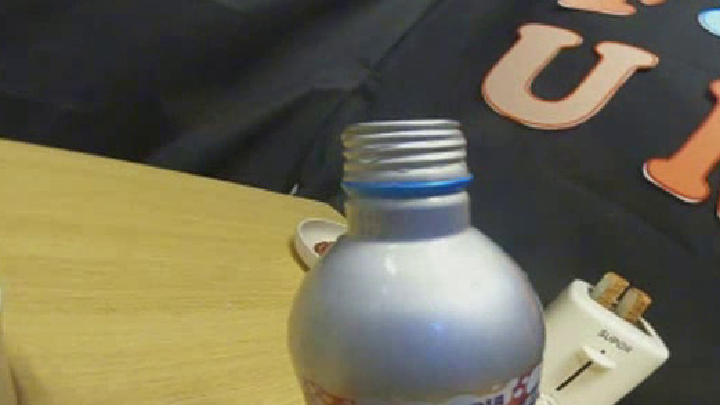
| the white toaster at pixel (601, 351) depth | 33.9 centimeters |
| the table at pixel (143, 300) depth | 31.5 centimeters |
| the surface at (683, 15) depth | 61.9 centimeters |
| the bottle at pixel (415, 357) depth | 8.7 centimeters |
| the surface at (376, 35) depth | 92.8 centimeters |
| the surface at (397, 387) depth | 8.7 centimeters |
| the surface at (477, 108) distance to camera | 87.3 centimeters |
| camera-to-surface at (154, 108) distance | 78.4 centimeters |
